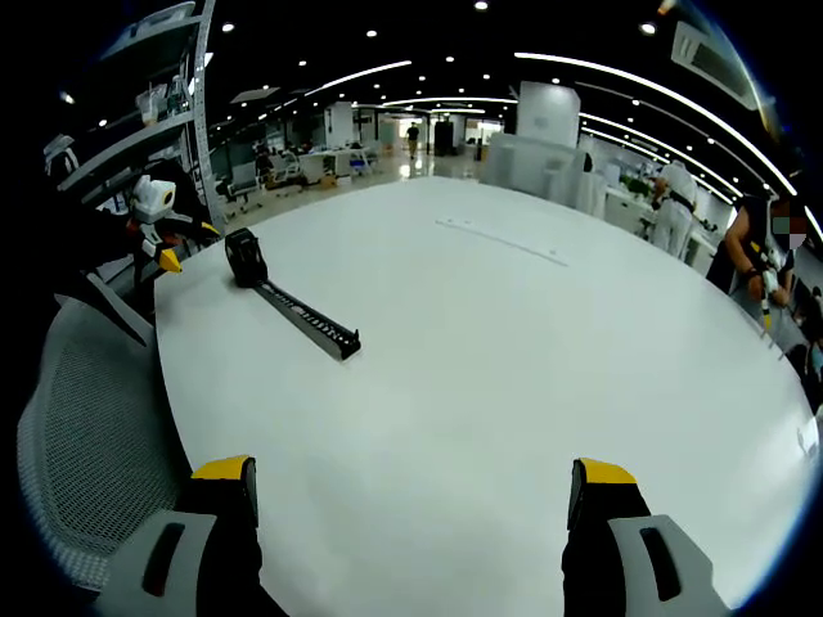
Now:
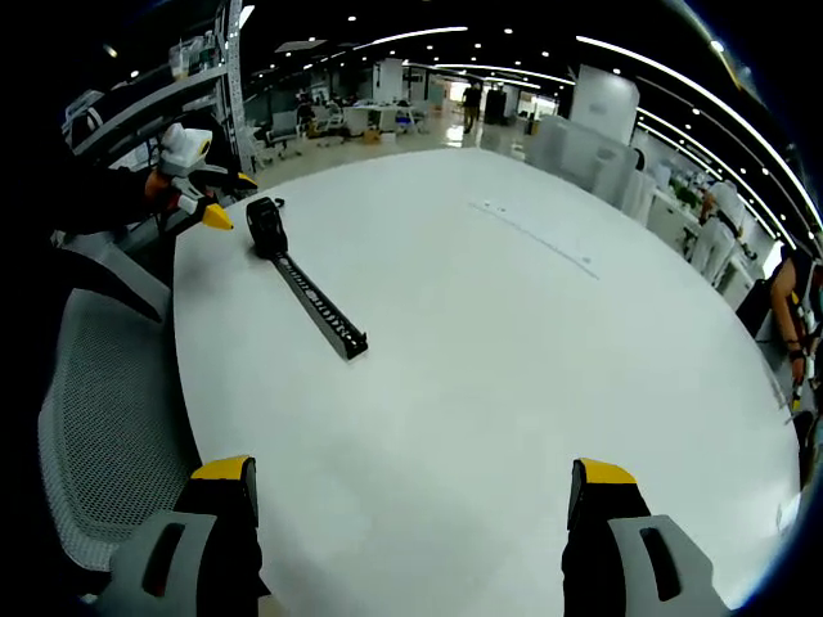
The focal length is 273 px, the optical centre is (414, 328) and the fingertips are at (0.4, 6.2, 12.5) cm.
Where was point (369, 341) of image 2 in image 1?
[361, 339]
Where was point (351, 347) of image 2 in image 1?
[345, 347]
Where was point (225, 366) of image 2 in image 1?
[215, 381]
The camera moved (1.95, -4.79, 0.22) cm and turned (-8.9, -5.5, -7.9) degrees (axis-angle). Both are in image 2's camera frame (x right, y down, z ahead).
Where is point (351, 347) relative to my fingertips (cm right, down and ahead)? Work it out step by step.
In image 1: (345, 347)
Lens distortion: small
Without the rotation = (345, 347) rotated by (8.9, 5.5, 7.9) degrees = (373, 297)
Shift in y = 297 - 347 = -50 px
Pixels from centre = 297 - 328 = -31 px
Depth = (focal length * move down - pixels from centre * move ahead) / shift = (273 * (-4.79) - (-31) * 0.22) / (-50) = (-1307.67 - (-6.82)) / (-50) = -1300.85 / (-50) = 26.0 cm
Right of the camera = (x - centre x) * depth / focal length = (351 - 414) * 26.0 / 273 = -6.0 cm
Down from the camera = (y - centre y) * depth / focal length = (347 - 328) * 26.0 / 273 = 1.8 cm
From the fingertips = (right, down, depth) - fingertips = (-6.0, 1.8, 26.0) - (0.4, 6.2, 12.5) = (-6.4, -4.4, 13.5) cm
Would the fingertips close on that exact spot? no
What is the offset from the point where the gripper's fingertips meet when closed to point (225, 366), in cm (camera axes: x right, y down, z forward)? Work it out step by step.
In image 1: (215, 381)
Lens distortion: large, but it mostly cancels out here
Without the rotation = (215, 381) rotated by (8.9, 5.5, 7.9) degrees = (252, 312)
Shift in y = 312 - 366 = -54 px
Pixels from centre = 312 - 328 = -16 px
Depth = (focal length * move down - pixels from centre * move ahead) / shift = (273 * (-4.79) - (-16) * 0.22) / (-54) = (-1307.67 - (-3.52)) / (-54) = -1304.15 / (-54) = 24.2 cm
Right of the camera ≈ -20.4 cm
Down from the camera ≈ 4.2 cm
From the fingertips = (right, down, depth) - fingertips = (-20.4, 4.2, 24.2) - (0.4, 6.2, 12.5) = (-20.8, -2.0, 11.7) cm
Would the fingertips close on that exact spot? no
